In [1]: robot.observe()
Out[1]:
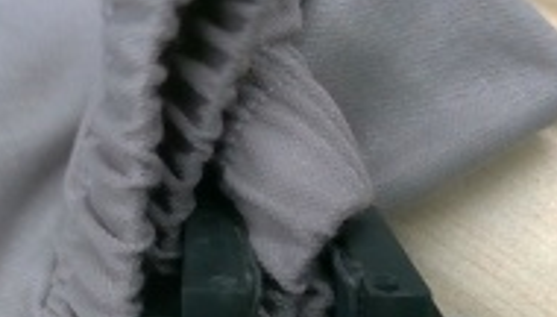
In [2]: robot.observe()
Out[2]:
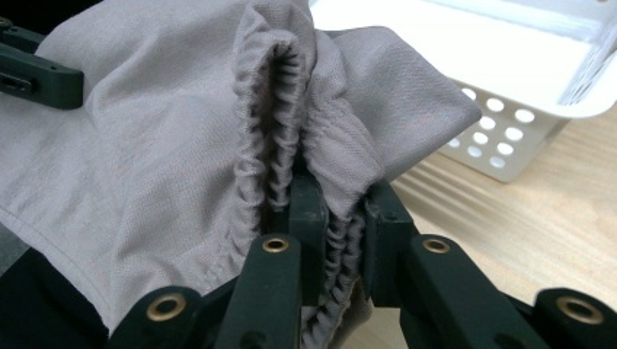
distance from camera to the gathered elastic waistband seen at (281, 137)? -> 89 mm
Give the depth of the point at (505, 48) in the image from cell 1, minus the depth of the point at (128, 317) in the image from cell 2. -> 47 mm
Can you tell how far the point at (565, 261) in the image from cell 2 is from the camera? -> 186 mm
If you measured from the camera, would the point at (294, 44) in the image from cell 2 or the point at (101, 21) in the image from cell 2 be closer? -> the point at (294, 44) in the image from cell 2
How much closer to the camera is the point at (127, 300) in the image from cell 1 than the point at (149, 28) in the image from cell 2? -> 72 mm
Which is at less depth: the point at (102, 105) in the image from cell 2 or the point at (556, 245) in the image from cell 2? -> the point at (102, 105) in the image from cell 2
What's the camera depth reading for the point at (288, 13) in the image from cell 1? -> 91 mm
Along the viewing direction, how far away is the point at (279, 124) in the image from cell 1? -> 87 mm
